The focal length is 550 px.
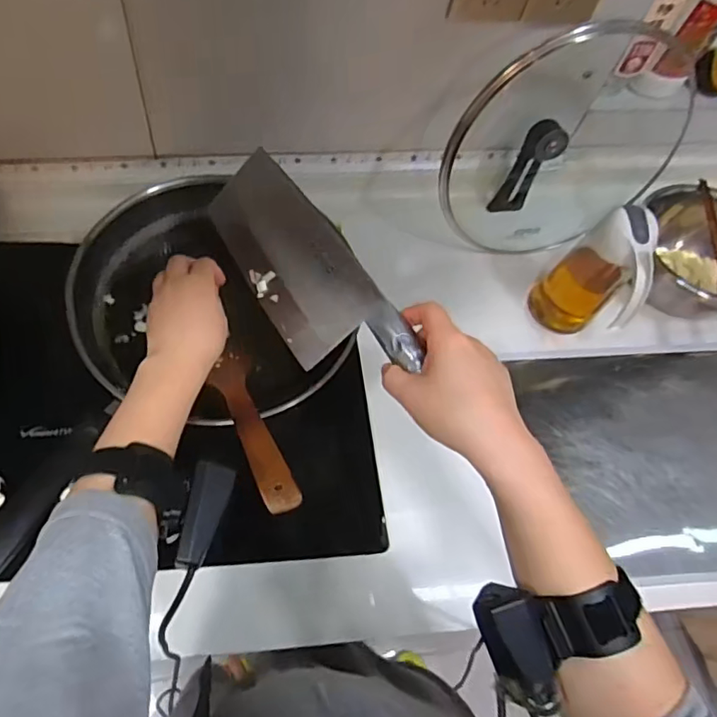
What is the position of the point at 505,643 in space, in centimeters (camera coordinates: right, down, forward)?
(8.4, 16.9, 35.8)

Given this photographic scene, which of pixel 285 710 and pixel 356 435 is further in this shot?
pixel 356 435

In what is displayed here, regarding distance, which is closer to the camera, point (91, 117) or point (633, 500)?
point (633, 500)

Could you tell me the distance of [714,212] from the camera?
2.578ft

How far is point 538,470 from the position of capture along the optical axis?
1.244 feet

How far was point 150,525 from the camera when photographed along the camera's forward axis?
33.9 centimetres

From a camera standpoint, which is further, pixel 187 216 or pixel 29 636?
pixel 187 216

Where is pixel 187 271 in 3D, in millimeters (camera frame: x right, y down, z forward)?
(-156, -80, 475)

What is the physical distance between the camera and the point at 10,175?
693mm

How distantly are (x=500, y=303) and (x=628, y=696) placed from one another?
52.7 centimetres

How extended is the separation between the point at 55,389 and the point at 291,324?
46.7 cm

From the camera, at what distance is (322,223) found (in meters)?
0.49

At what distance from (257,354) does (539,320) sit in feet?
1.32

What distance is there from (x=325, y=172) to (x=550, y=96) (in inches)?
12.37

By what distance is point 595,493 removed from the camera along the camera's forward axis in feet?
2.25

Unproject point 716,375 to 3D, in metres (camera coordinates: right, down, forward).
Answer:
(0.457, 0.017, 0.791)

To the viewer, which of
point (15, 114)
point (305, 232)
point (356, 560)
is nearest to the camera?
point (305, 232)

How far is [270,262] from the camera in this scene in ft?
1.69

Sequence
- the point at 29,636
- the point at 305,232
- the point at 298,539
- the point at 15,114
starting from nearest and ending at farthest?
the point at 29,636, the point at 305,232, the point at 298,539, the point at 15,114

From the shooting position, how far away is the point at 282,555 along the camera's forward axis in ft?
1.78

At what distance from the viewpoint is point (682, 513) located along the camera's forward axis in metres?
0.69

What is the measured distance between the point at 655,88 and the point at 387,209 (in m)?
0.39

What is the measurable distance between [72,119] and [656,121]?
36.24 inches
